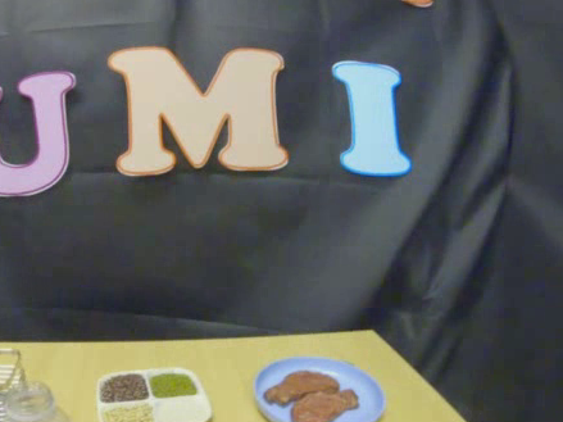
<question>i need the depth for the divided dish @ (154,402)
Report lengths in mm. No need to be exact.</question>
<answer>483</answer>
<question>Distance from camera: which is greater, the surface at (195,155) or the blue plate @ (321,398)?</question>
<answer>surface at (195,155)</answer>
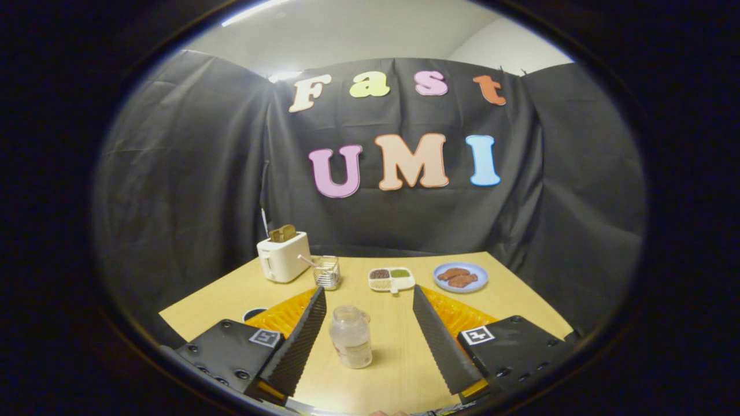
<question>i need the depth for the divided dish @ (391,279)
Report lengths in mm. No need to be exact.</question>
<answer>600</answer>
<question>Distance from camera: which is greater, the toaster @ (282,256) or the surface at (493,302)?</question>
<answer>toaster @ (282,256)</answer>
